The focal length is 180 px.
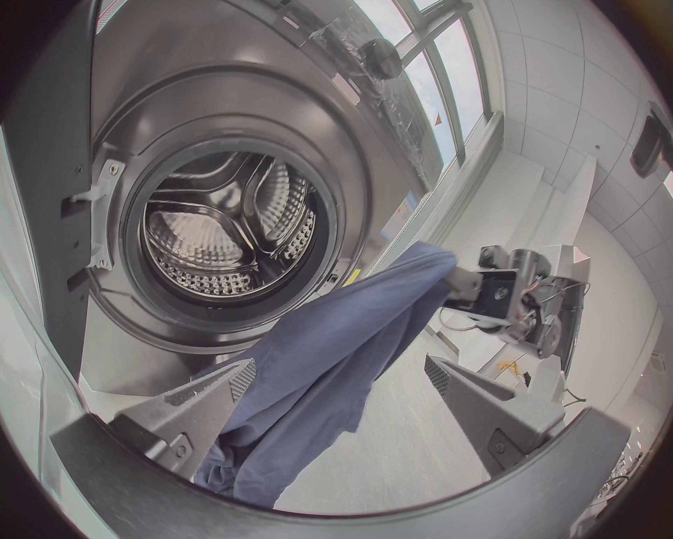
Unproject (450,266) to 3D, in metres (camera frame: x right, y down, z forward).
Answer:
(0.105, -0.002, 0.150)

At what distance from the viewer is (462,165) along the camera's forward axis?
1.597 metres

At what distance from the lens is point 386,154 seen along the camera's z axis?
25.4 centimetres

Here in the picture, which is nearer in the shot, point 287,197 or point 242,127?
point 242,127

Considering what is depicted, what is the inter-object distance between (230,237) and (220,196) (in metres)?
0.128

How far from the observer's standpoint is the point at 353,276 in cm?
41.2

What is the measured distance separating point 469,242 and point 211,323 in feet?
8.473

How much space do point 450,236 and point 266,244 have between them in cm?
231.8

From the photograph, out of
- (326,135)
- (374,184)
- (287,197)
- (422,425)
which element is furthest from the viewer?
(422,425)

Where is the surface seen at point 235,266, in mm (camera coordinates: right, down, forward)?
(-324, -7, 537)

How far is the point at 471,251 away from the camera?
1.951 metres

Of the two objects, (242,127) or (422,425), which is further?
(422,425)

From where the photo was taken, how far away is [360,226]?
335 mm

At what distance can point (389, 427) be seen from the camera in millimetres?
621

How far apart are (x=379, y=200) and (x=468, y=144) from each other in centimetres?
230.7

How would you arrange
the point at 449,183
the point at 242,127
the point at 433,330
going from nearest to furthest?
the point at 242,127 < the point at 449,183 < the point at 433,330

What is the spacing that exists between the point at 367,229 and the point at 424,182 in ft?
0.543

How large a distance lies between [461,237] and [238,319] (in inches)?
99.39

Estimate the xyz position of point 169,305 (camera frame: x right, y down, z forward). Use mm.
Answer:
(-253, 56, 213)

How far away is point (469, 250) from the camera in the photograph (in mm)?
1962

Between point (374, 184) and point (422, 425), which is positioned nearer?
point (374, 184)

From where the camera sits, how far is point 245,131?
0.485 ft

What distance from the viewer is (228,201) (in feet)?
1.378
